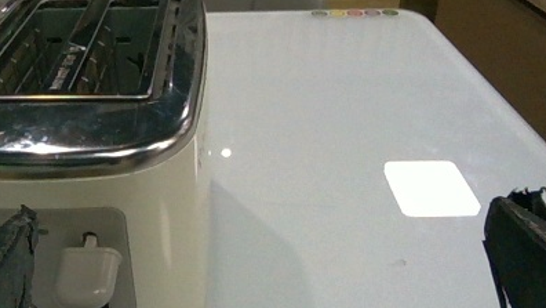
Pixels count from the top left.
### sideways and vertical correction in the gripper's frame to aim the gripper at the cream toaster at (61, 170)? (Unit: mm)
Left by 67 millimetres / down by 81 millimetres.

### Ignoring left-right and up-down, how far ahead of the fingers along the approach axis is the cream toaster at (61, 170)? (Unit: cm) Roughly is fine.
12 centimetres.

